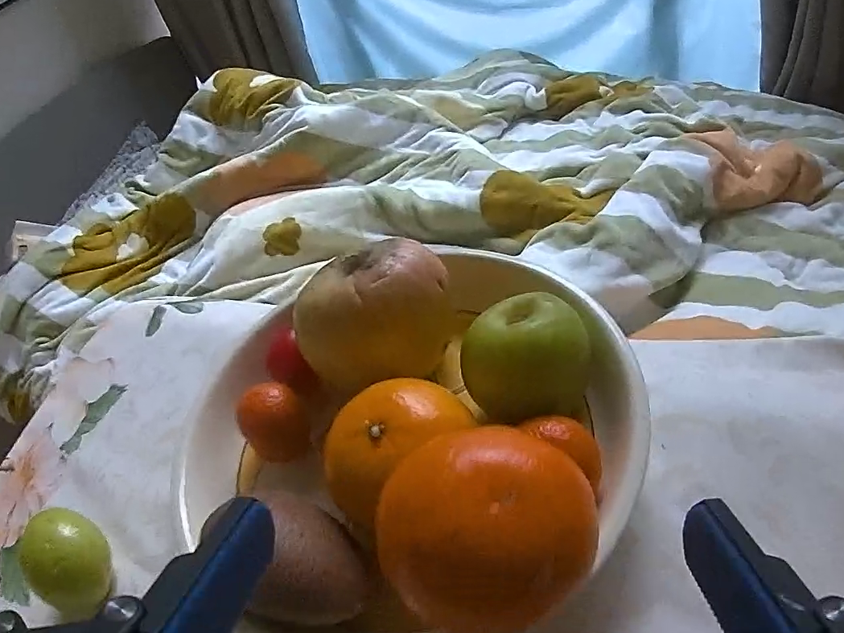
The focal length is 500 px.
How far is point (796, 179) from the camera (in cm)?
58.2
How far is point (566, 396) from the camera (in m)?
0.177
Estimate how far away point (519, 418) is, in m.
0.179
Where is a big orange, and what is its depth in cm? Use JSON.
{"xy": [486, 527], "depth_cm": 10.9}
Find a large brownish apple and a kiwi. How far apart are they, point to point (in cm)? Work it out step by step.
Large brownish apple: pixel (373, 312), depth ≈ 18.5 cm
Kiwi: pixel (304, 569), depth ≈ 13.7 cm
Difference across the image ≈ 8.4 cm
Depth difference = 18.5 − 13.7 = 4.8 cm
Distance = √(difference across the image² + depth difference²) = √(8.4² + 4.8²) = 9.7 cm
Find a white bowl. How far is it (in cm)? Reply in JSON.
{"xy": [628, 393], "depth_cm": 17.4}
